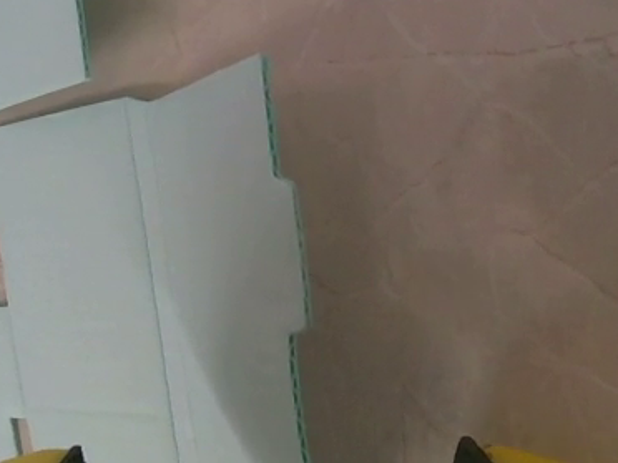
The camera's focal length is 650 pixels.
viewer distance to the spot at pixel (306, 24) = 10 cm
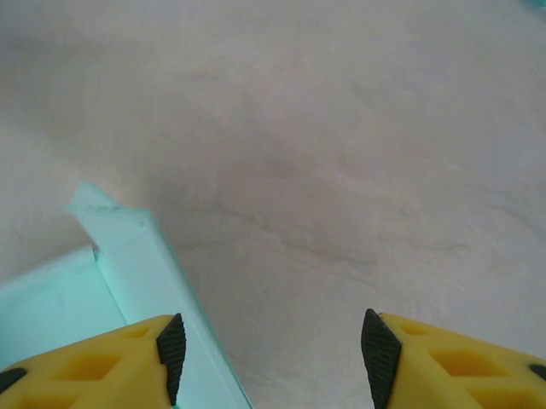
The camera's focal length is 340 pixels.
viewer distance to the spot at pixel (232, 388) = 28 cm
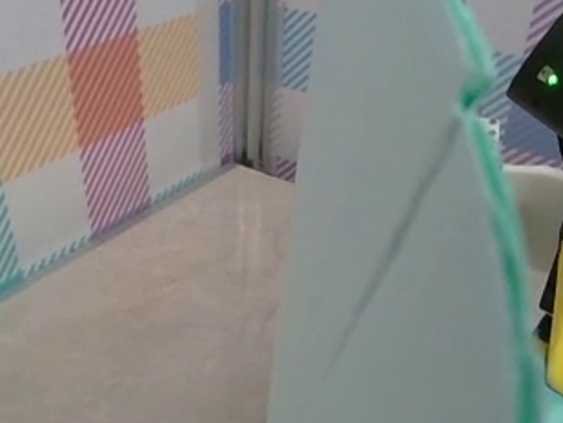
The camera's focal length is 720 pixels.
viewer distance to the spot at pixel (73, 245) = 69 cm
